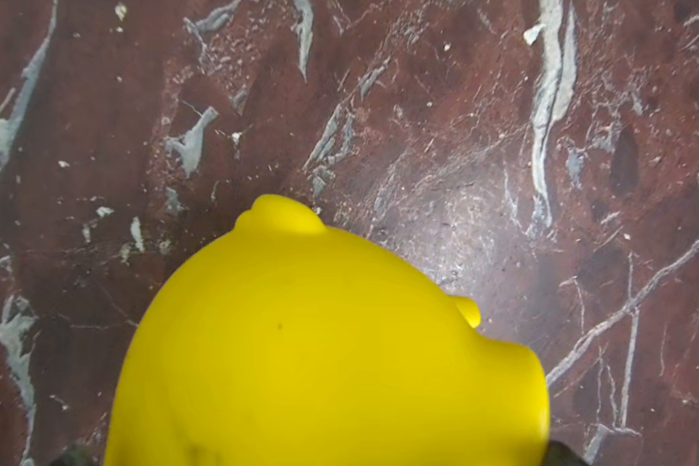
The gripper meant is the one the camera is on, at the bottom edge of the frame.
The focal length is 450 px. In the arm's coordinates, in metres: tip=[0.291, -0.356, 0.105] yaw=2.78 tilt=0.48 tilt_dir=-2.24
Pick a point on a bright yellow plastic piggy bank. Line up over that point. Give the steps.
Bright yellow plastic piggy bank: at (323, 417)
Where the gripper would land: (314, 462)
Offset right in the picture ≈ 0.000 m
Offset up in the picture ≈ 0.013 m
Picture right, in the arm's axes = (cos(yaw), sin(yaw)) = (cos(2.78), sin(2.78)) = (-0.935, 0.354)
Picture up, in the arm's axes = (-sin(yaw), cos(yaw)) = (-0.354, -0.935)
Move = offset right × picture right + offset up × picture up = 0.000 × (-0.935, 0.354) + 0.013 × (-0.354, -0.935) = (-0.005, -0.012) m
Goal = tip + move = (0.291, -0.356) + (-0.005, -0.012) = (0.286, -0.368) m
Distance to move = √((-0.005)² + (-0.012)²) = 0.013 m
Lined up to begin with (within 0.02 m)? 0.013 < 0.02, so yes
